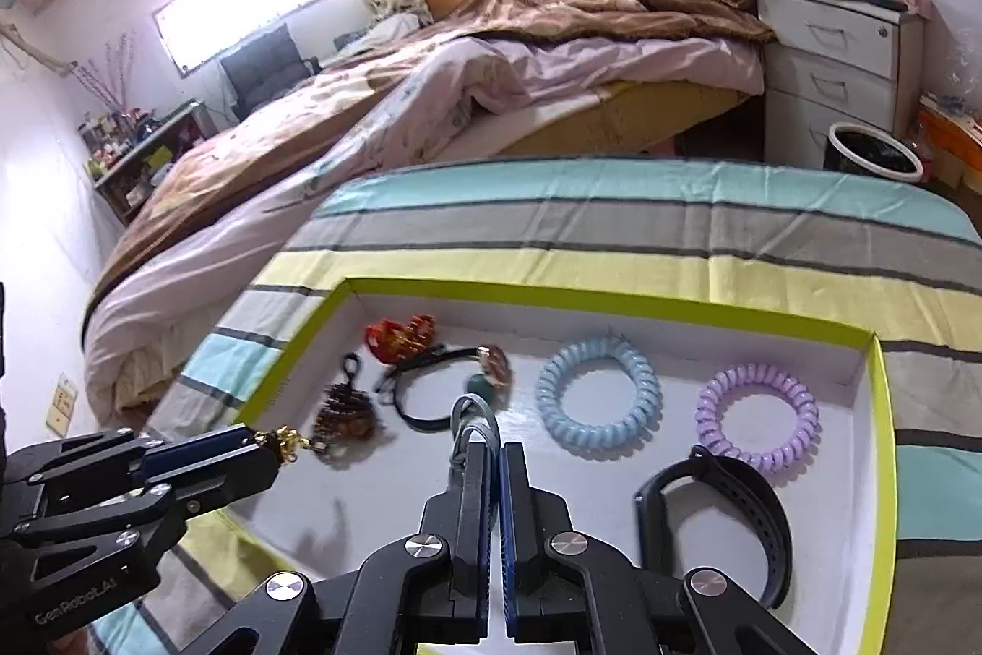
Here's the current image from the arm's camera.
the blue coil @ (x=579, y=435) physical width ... 2.0 in
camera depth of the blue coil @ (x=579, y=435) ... 6.8 in
